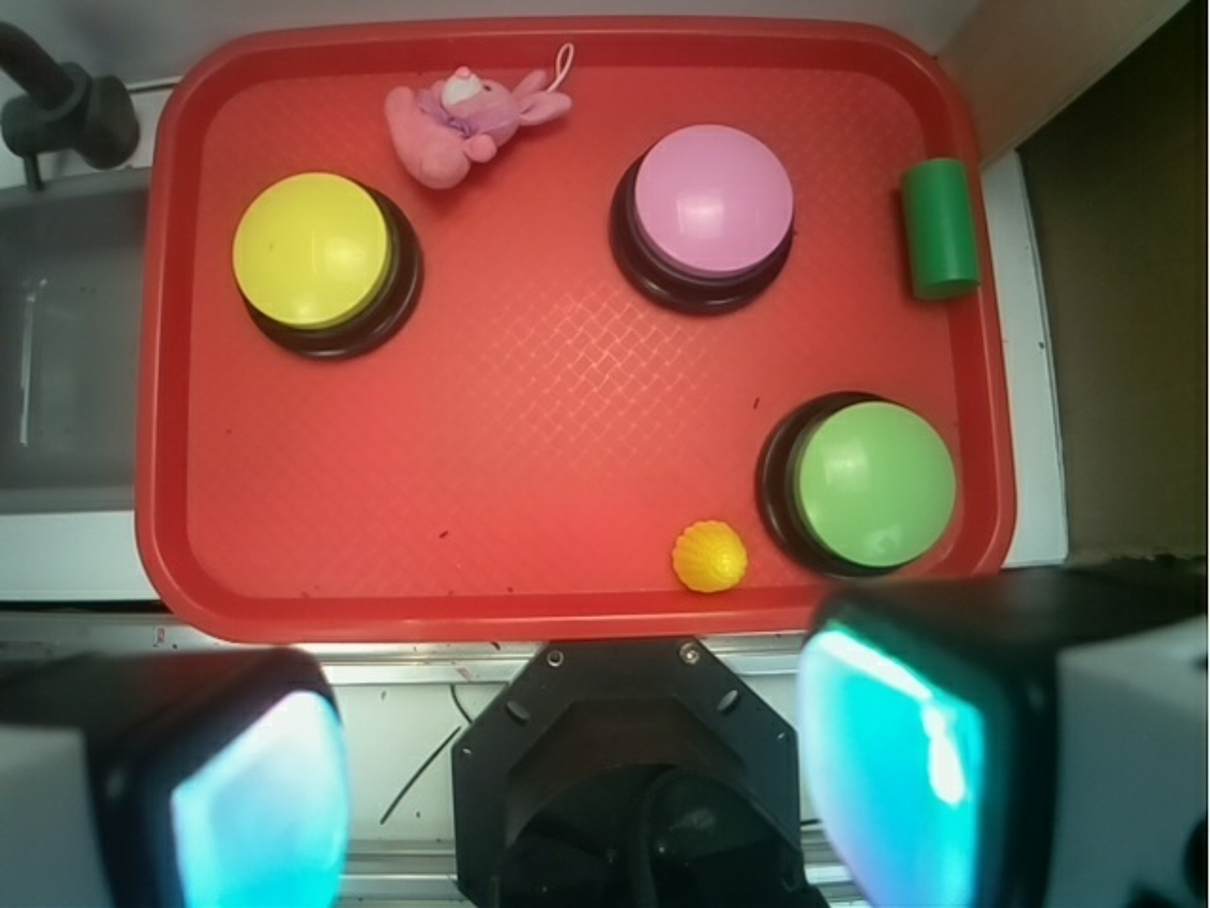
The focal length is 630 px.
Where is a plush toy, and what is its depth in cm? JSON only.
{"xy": [460, 122], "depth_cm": 28.3}
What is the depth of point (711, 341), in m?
0.308
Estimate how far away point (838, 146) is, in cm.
31.8
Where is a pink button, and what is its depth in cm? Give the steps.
Location: (709, 210)
Opposite edges: (634, 202), (793, 202)
Size in pixels = 793 - 634 = 159 px
Real size: about 7.2 cm
Distance = focal length * real size / size in pixels = 630 * 7.2 / 159 = 28.5 cm
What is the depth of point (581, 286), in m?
0.308
